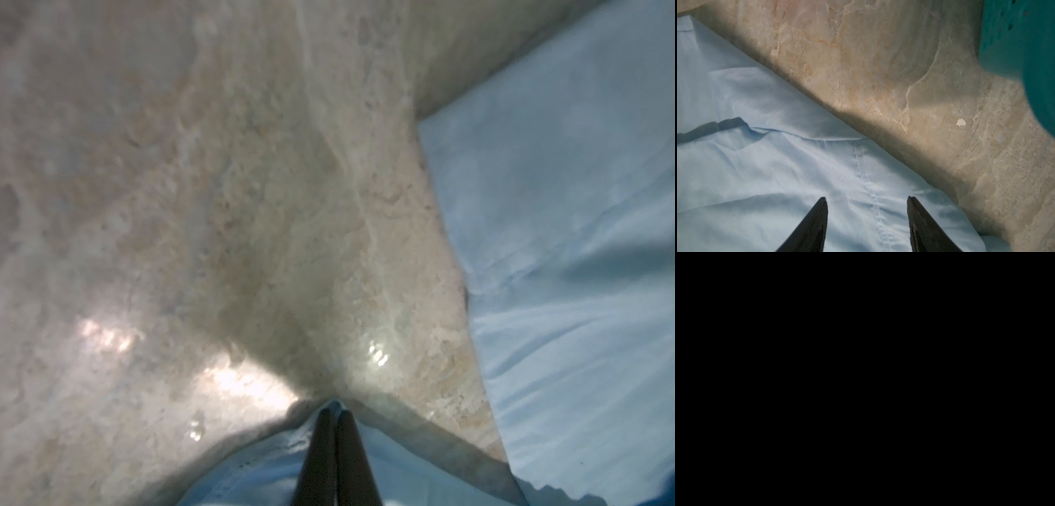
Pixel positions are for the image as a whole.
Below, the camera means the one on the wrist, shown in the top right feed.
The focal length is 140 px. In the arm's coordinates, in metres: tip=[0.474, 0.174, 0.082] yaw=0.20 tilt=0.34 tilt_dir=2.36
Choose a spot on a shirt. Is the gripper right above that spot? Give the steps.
Shirt: pixel (746, 174)
Spot straight below the gripper: (873, 168)
Gap right in the image ≈ -0.177 m
Gap up in the image ≈ -0.031 m
Image right, in the arm's axes = (cos(yaw), sin(yaw)) = (cos(0.20), sin(0.20)) = (0.980, 0.199)
Image up, in the arm's axes = (-sin(yaw), cos(yaw)) = (-0.199, 0.980)
Move = gap right · image right + gap up · image up = -0.177 · (0.980, 0.199) + (-0.031) · (-0.199, 0.980) = (-0.167, -0.066) m
Target = tip + move = (0.474, 0.174) + (-0.167, -0.066) = (0.307, 0.108) m
Length of the move = √((-0.167)² + (-0.066)²) = 0.180 m
Lined up (within 0.02 m)? 0.180 ≥ 0.02, so no
